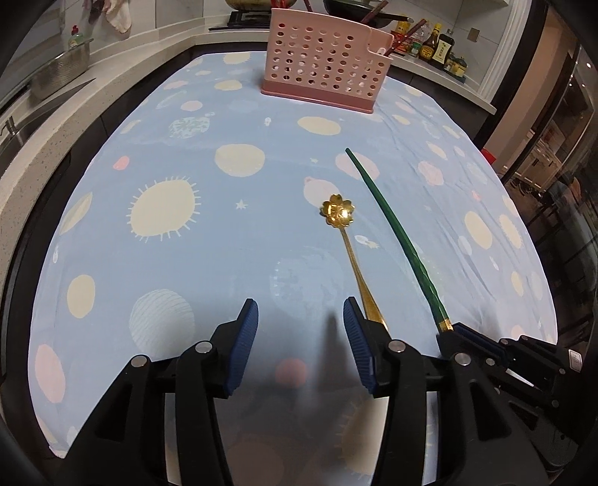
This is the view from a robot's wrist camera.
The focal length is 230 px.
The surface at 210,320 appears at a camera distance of 128 mm.
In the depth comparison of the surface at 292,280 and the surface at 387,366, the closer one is the surface at 387,366.
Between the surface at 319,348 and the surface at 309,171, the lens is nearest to the surface at 319,348.
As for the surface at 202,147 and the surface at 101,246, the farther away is the surface at 202,147.
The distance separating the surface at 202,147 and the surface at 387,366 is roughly 237 mm.
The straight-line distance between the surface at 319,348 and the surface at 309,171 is 154 mm.
